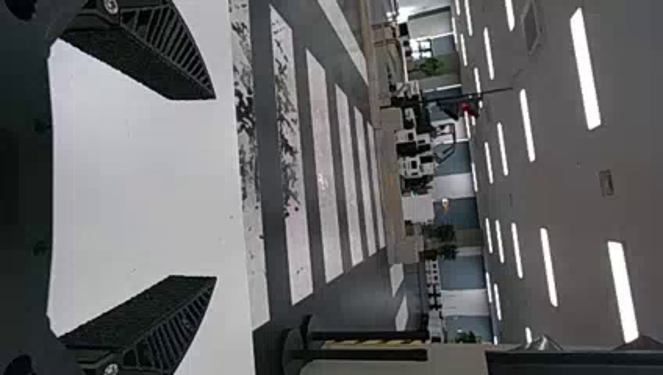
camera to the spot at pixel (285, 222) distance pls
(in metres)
~2.42 meters
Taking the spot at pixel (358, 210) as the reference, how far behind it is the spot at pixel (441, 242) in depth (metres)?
~9.53 meters
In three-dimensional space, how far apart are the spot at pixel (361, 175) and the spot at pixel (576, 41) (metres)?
~2.96 meters
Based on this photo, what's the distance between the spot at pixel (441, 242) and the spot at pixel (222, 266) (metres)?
~14.58 meters
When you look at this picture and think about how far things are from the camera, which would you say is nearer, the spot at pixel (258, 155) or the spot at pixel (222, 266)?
The spot at pixel (222, 266)
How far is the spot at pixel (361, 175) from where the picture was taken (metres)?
~5.03 meters
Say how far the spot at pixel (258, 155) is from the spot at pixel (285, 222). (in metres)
~0.54 meters
